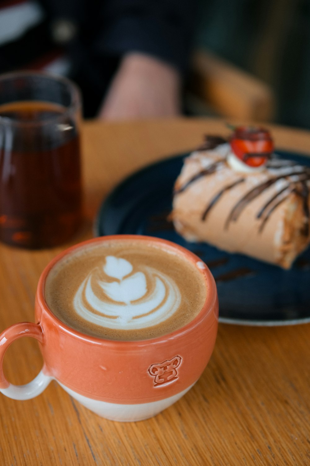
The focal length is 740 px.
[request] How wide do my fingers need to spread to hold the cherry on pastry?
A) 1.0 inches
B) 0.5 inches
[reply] A)
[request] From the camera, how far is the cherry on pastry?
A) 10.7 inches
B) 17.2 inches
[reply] B)
